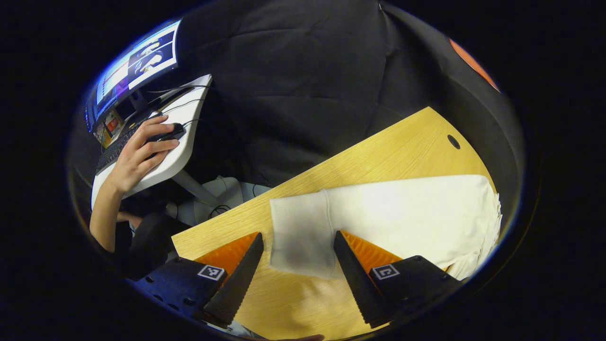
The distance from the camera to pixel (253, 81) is 46.5 cm.
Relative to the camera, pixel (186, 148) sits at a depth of 20.9 cm.
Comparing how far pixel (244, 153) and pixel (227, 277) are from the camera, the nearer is pixel (227, 277).
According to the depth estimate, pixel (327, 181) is 18.8 cm from the camera.
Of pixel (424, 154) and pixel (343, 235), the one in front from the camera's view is pixel (343, 235).
